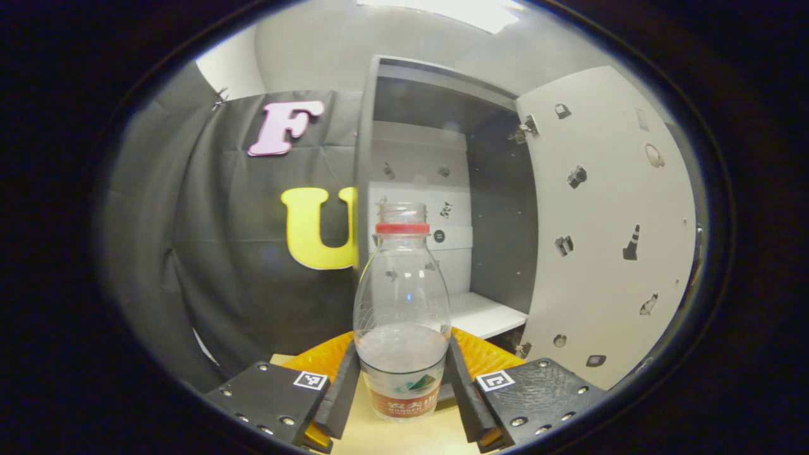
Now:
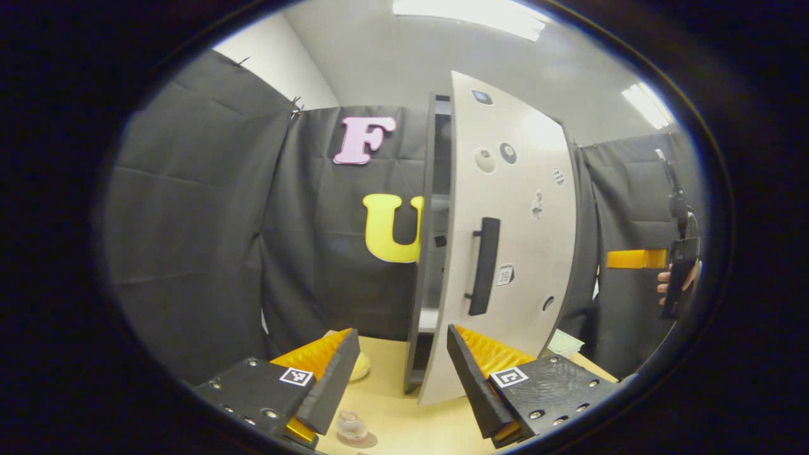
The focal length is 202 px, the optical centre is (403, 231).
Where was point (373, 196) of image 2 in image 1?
[294, 191]
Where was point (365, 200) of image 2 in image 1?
[284, 196]
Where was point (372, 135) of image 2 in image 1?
[295, 121]
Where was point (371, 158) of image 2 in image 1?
[292, 147]
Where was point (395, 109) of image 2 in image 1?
[325, 92]
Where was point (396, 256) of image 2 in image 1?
[327, 261]
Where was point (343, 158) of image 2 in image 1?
[259, 149]
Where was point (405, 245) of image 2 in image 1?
[336, 248]
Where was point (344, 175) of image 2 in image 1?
[259, 170]
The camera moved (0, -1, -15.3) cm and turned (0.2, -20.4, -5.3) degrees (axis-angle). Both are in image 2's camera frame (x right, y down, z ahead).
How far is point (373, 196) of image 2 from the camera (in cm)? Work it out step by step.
Same point in image 1: (294, 191)
Lens distortion: too large to triangulate
Estimated depth ≈ 87.9 cm
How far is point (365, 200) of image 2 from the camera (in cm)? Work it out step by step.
Same point in image 1: (284, 196)
Lens distortion: too large to triangulate
Estimated depth ≈ 87.7 cm
